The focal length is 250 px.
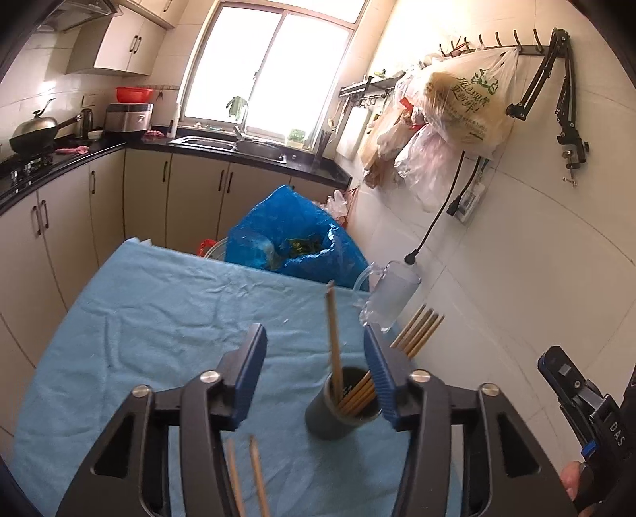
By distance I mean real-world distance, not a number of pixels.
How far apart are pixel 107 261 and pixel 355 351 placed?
1.852 feet

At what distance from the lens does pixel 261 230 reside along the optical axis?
2.459 ft

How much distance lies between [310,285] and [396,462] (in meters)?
0.430

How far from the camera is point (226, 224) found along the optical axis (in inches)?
56.76

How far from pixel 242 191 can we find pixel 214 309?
1.083 m

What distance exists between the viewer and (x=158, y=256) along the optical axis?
18.60 inches

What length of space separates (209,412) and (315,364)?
1.193ft

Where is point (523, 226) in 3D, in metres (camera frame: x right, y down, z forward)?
(0.438, -0.084, 0.370)

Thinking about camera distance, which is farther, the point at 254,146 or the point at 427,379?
the point at 254,146

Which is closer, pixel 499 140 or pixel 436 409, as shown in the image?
pixel 436 409

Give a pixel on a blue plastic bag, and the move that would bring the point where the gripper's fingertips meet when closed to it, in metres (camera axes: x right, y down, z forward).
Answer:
(294, 238), offset (-0.072, -0.128, 0.709)

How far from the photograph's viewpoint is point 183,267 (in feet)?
1.562

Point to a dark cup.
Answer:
(342, 405)

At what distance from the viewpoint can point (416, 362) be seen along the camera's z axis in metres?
0.616

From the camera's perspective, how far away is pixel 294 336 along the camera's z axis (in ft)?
1.444

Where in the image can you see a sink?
(207,143)

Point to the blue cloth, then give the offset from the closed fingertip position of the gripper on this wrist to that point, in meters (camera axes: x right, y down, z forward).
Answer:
[159, 318], offset (-0.271, 0.057, 0.223)

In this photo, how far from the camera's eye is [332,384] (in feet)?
0.901

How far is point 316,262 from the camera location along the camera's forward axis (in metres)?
0.644

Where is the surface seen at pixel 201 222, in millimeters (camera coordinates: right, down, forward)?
(-721, -275, 1403)

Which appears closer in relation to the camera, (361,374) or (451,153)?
(361,374)
